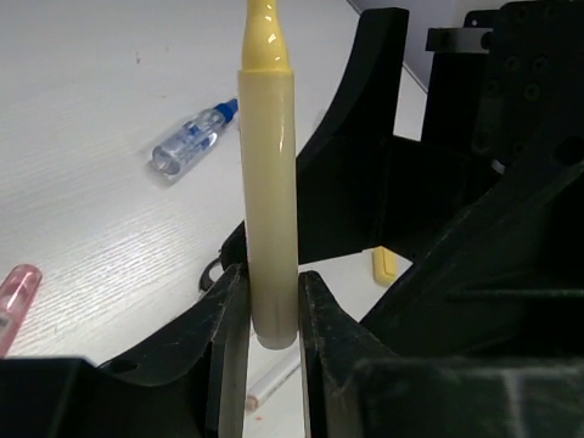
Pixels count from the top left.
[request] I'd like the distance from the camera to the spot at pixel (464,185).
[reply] 17 cm
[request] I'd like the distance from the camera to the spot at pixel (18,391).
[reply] 3 cm
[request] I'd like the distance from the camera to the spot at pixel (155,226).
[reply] 42 cm
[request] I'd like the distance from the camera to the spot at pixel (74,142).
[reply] 42 cm
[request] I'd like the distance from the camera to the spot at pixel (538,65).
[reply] 14 cm
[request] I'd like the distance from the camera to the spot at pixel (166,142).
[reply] 44 cm
